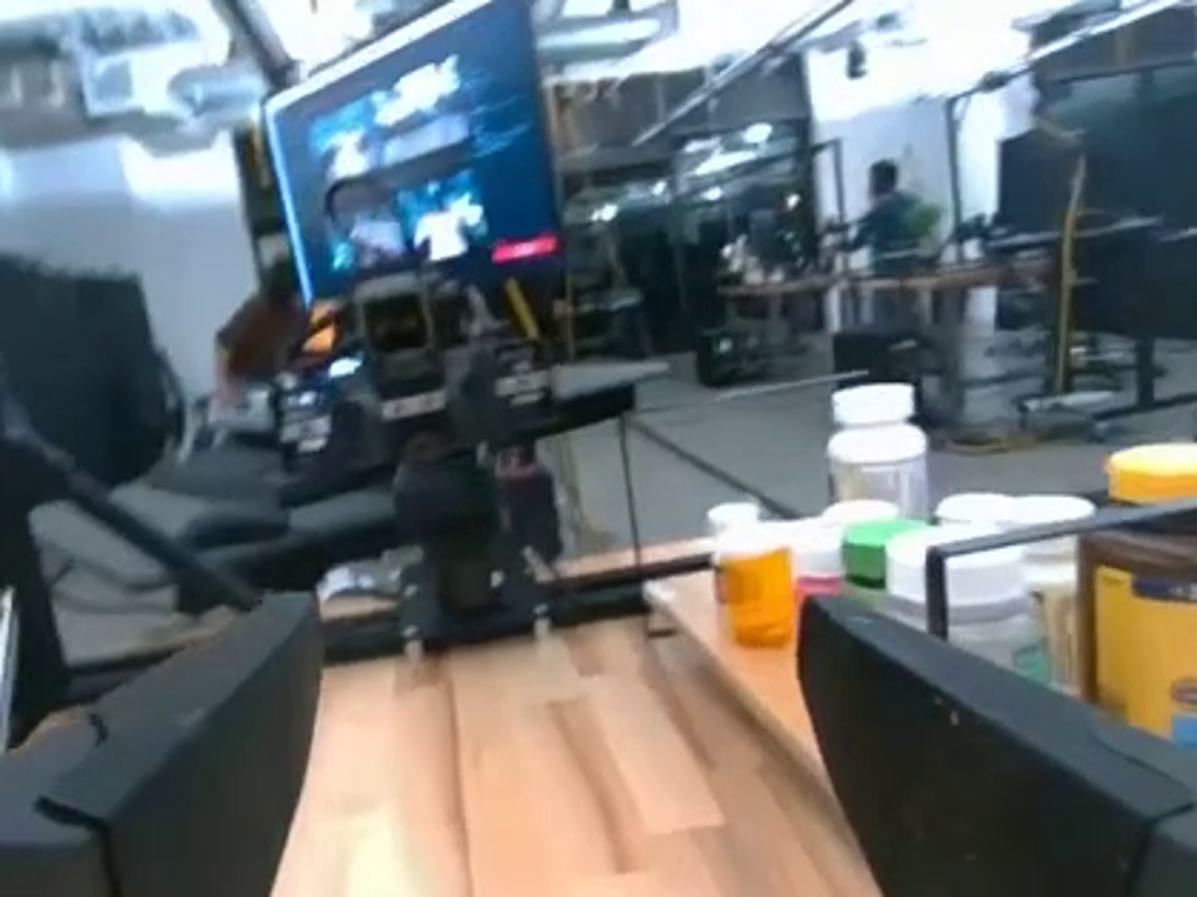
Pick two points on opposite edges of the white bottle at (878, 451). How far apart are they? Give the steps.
Real span ≈ 6.4 cm
Edge pixels: (829, 451), (927, 451)
Span in pixels = 927 - 829 = 98 px
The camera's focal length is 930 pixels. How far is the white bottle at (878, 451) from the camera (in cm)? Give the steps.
Distance from the camera = focal length * real span / span in pixels = 930 * 6.4 / 98 = 60.7 cm
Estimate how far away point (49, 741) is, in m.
0.069
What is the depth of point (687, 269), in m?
5.416
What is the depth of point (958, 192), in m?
4.890
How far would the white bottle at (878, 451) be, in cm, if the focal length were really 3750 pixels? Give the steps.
Distance from the camera = focal length * real span / span in pixels = 3750 * 6.4 / 98 = 244.9 cm
